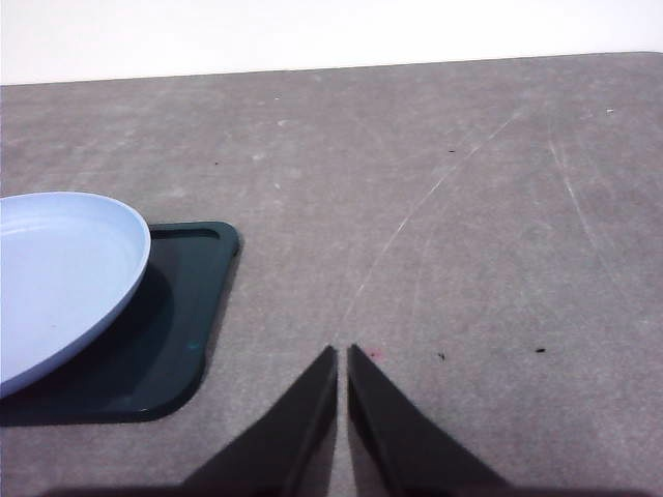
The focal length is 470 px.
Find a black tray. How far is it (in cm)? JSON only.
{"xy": [139, 372], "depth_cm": 24.7}
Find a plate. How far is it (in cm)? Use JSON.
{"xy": [75, 247], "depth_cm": 32.9}
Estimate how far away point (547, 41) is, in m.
0.650
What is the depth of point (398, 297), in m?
0.290
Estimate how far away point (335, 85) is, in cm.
61.0
